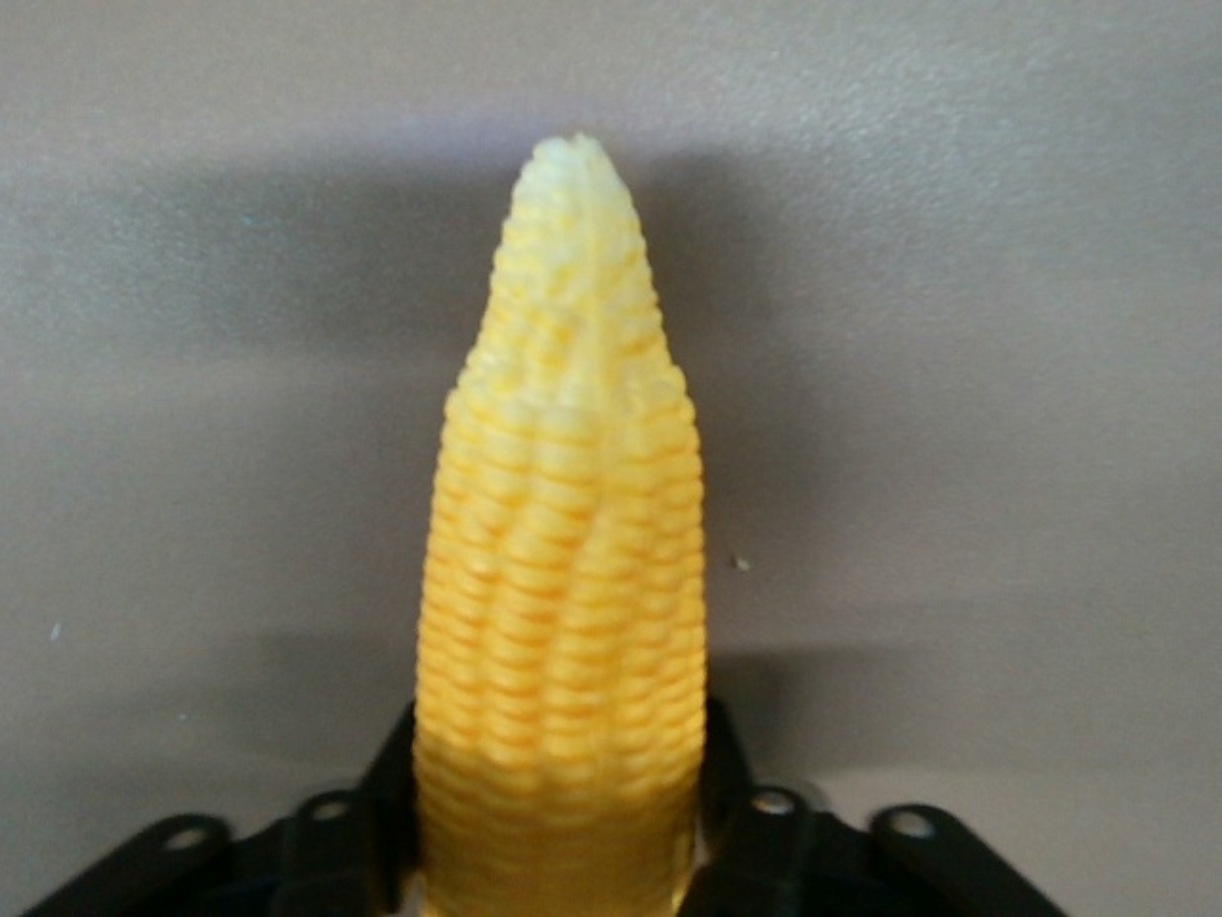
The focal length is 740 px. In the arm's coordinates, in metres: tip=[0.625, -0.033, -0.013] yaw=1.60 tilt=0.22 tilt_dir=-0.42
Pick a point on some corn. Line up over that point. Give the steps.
Corn: pixel (558, 746)
Spot straight below the gripper: (567, 730)
Error right in the picture ≈ 0.007 m
Error up in the picture ≈ 0.035 m (as if seen from straight overhead; perspective puts the point's pixel below the landing spot)
Picture right, in the arm's axes = (cos(yaw), sin(yaw)) = (cos(1.60), sin(1.60)) = (-0.029, 1.000)
Picture up, in the arm's axes = (-sin(yaw), cos(yaw)) = (-1.000, -0.029)
Move = error right × picture right + error up × picture up = 0.007 × (-0.029, 1.000) + 0.035 × (-1.000, -0.029) = (-0.035, 0.006) m
Goal = tip + move = (0.625, -0.033) + (-0.035, 0.006) = (0.590, -0.027) m
Length of the move = √((-0.035)² + 0.006²) = 0.036 m
Already lined up (within 0.02 m)? 0.036 ≥ 0.02, so no
